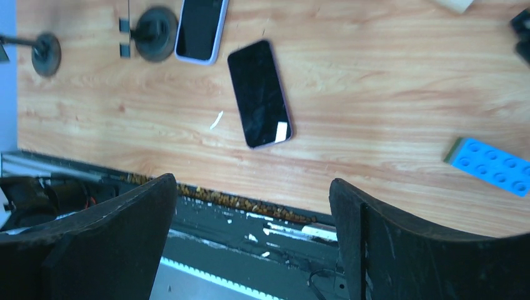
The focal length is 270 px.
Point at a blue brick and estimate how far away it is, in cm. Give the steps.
Position in the image: (490, 164)
Edges: (484, 180), (497, 149)
Apparent span = sqrt((497 - 484)**2 + (180 - 149)**2) = 34 px
Actual span ~ 3.2 cm
Depth = focal length * actual span / apparent span = 270 * 3.2 / 34 = 25.4 cm
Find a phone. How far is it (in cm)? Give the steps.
Position in the image: (265, 120)
Edges: (247, 46), (271, 144)
Apparent span = sqrt((271 - 247)**2 + (144 - 46)**2) = 101 px
Actual span ~ 14.4 cm
Depth = focal length * actual span / apparent span = 270 * 14.4 / 101 = 38.5 cm
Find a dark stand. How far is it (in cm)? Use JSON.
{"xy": [45, 46], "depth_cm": 55.1}
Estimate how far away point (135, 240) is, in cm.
10.3
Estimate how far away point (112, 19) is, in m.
0.492
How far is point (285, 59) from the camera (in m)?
0.369
